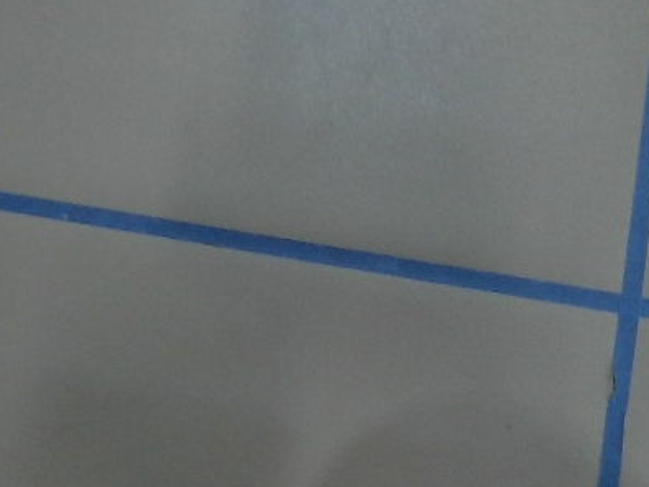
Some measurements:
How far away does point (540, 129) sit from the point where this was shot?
40.0 cm
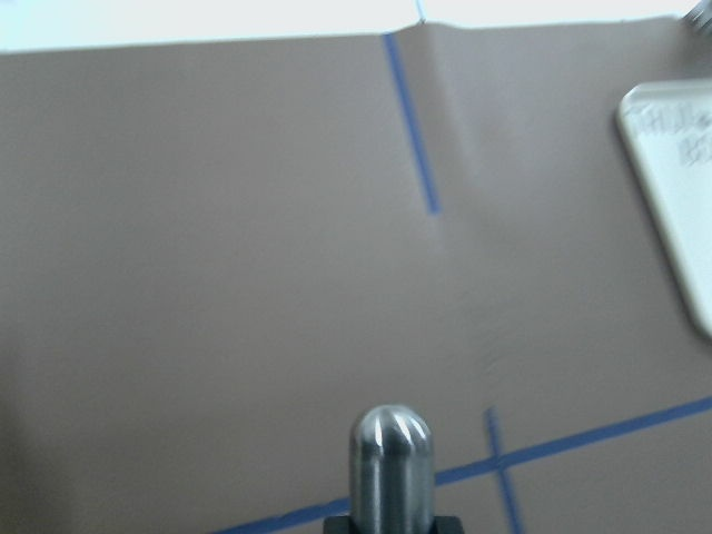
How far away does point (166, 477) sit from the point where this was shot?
34.9 cm
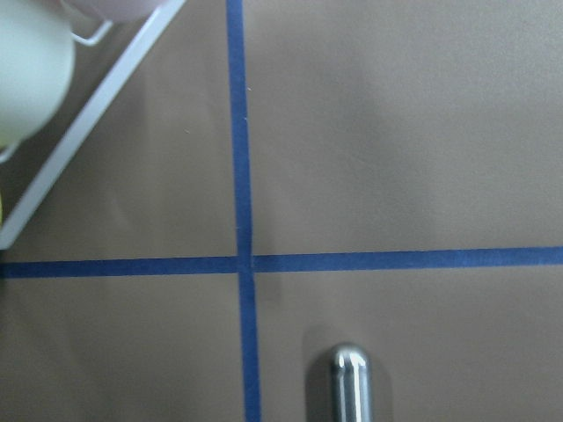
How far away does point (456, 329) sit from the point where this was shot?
21.9 cm
